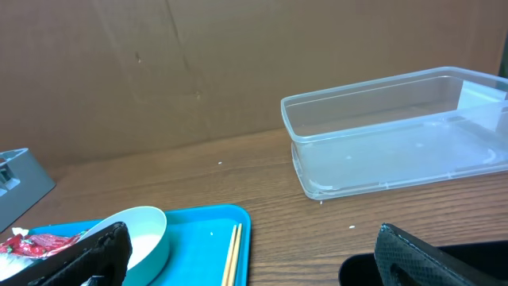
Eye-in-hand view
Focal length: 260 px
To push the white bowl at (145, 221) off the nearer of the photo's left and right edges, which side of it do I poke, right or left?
right
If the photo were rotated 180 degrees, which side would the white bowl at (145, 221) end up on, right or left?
right
